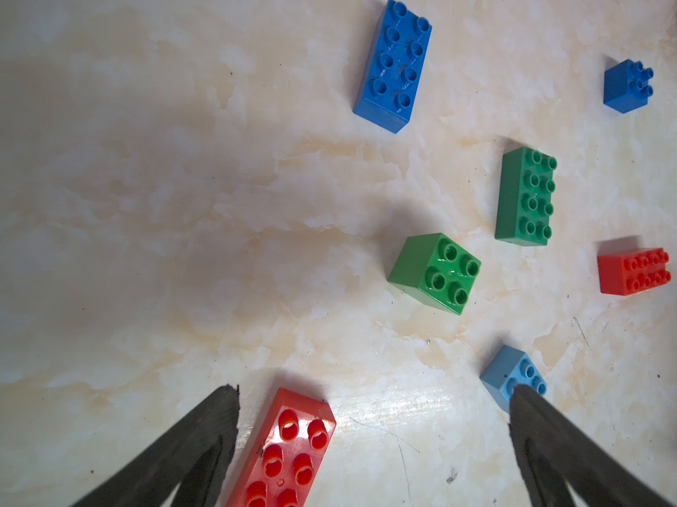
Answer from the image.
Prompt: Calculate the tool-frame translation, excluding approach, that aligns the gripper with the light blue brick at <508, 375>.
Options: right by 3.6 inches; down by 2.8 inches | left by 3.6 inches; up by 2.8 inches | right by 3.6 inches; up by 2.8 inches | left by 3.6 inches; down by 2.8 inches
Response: right by 3.6 inches; down by 2.8 inches

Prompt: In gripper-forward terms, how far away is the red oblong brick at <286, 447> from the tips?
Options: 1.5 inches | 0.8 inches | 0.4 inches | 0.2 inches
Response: 0.8 inches

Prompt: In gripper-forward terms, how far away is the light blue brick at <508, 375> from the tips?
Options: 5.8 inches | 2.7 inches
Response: 2.7 inches

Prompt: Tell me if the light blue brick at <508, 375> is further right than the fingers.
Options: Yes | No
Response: Yes

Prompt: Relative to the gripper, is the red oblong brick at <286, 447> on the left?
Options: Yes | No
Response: Yes

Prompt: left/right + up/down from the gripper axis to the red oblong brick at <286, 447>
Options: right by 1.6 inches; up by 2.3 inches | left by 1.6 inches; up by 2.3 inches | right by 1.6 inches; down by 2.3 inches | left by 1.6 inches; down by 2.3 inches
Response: left by 1.6 inches; down by 2.3 inches

